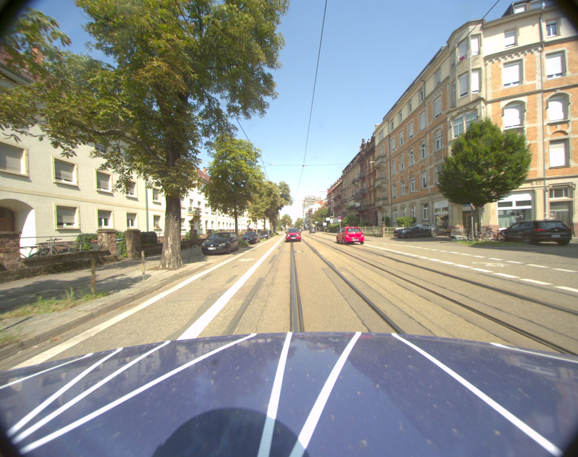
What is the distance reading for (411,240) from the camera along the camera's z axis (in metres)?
19.5

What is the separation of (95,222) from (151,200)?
682 centimetres

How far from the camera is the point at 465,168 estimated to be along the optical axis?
14456 millimetres

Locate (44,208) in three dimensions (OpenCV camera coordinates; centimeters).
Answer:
(-1491, -135, 1232)

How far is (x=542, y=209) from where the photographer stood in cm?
1765

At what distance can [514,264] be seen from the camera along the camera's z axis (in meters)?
7.67

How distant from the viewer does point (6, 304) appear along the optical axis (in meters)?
4.79

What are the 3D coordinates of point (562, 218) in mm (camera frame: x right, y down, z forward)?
(23434, -1022, 17440)

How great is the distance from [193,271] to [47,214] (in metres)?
12.2

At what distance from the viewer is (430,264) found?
8.10 meters

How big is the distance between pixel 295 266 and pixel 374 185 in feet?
124

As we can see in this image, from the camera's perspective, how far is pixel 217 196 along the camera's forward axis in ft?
56.3

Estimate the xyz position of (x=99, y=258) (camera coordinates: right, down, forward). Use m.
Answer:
(-8.84, 1.29, 9.39)

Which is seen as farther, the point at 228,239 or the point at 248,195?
the point at 248,195

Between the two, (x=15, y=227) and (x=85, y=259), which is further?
(x=15, y=227)

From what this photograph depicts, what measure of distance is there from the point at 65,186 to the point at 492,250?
27132mm

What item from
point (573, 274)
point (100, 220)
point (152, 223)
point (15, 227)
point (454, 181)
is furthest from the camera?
point (152, 223)

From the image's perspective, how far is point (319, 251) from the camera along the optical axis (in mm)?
13655

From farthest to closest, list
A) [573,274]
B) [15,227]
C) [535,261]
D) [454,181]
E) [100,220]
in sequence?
[100,220] > [454,181] > [15,227] > [535,261] > [573,274]

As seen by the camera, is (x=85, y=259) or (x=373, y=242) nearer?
(x=85, y=259)

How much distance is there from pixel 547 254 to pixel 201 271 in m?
16.2

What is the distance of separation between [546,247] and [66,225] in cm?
3107

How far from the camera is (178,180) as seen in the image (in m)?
7.57
